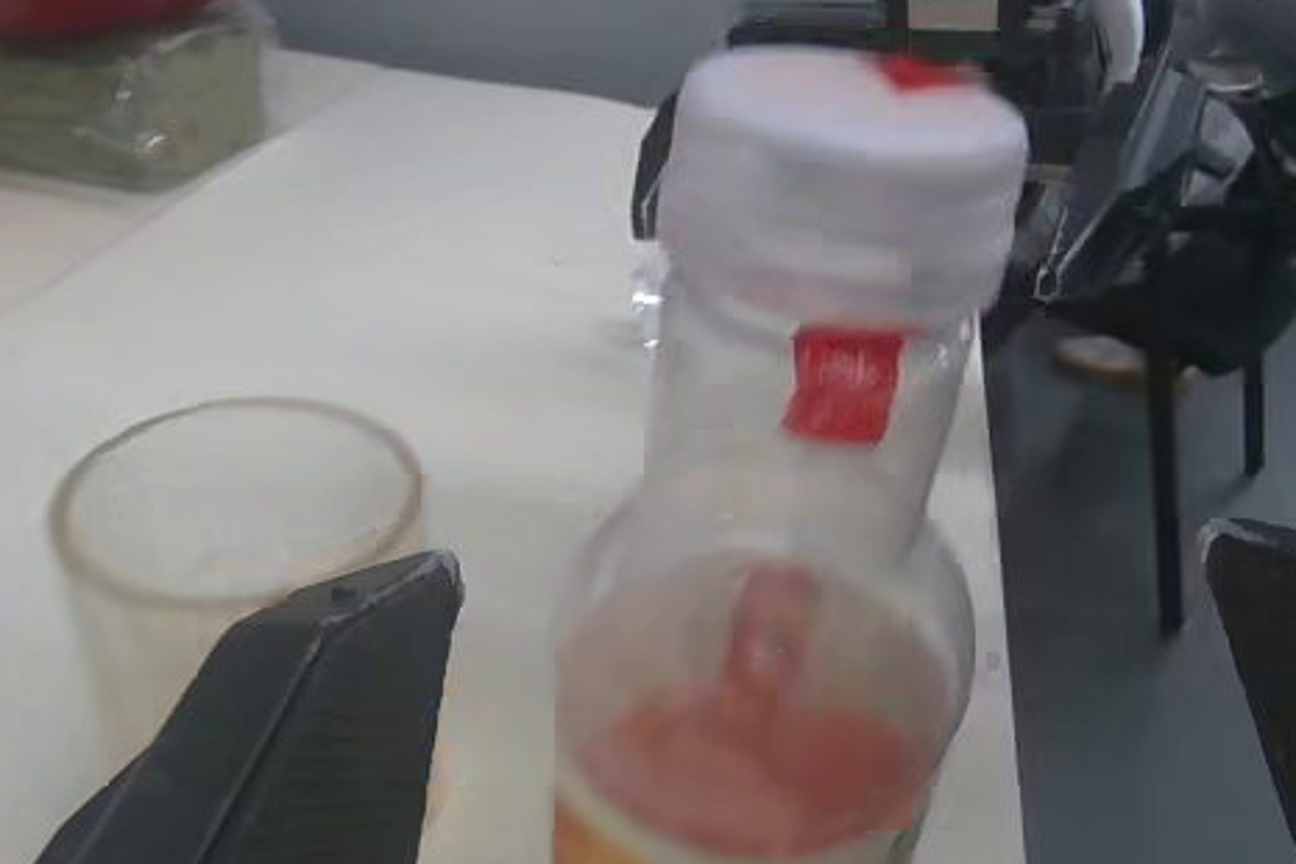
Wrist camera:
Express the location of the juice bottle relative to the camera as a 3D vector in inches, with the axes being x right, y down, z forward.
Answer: 0.5, 0.6, 5.5
